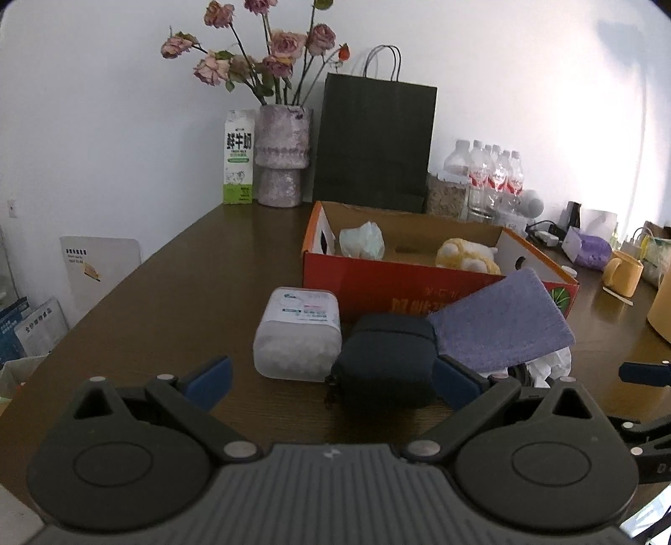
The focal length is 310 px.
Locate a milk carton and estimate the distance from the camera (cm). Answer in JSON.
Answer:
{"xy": [239, 157], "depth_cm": 68.5}

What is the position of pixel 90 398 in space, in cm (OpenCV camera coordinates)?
(-7.2, 3.5, 6.7)

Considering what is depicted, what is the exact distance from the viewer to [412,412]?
0.725ft

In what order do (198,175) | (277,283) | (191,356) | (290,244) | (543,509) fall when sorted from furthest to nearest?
1. (198,175)
2. (290,244)
3. (277,283)
4. (191,356)
5. (543,509)

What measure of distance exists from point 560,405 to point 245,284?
35.9 cm

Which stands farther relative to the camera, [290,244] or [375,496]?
[290,244]

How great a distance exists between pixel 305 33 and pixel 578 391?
2.888 feet

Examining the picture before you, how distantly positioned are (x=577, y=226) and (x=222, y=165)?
3.653 feet

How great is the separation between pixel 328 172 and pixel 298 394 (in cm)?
56.5

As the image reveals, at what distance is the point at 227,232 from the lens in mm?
548

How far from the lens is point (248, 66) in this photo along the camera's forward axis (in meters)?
0.57

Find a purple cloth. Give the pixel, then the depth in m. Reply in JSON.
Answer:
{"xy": [499, 323], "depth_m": 0.256}

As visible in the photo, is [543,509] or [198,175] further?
[198,175]

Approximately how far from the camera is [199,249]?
46.7 centimetres

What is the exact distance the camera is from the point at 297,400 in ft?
0.74

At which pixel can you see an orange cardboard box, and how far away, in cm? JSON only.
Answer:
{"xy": [403, 280], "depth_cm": 30.3}

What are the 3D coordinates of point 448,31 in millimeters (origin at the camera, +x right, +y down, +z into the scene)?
(306, -663, 595)

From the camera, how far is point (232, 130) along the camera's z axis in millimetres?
653

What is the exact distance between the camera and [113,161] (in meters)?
0.77

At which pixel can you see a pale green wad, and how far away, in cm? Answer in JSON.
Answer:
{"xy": [363, 240], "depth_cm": 41.7}

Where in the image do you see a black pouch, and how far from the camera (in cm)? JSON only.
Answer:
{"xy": [388, 361], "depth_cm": 19.7}

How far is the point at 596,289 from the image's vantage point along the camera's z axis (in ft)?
1.59

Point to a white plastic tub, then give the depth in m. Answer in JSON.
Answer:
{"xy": [300, 333], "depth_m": 0.231}
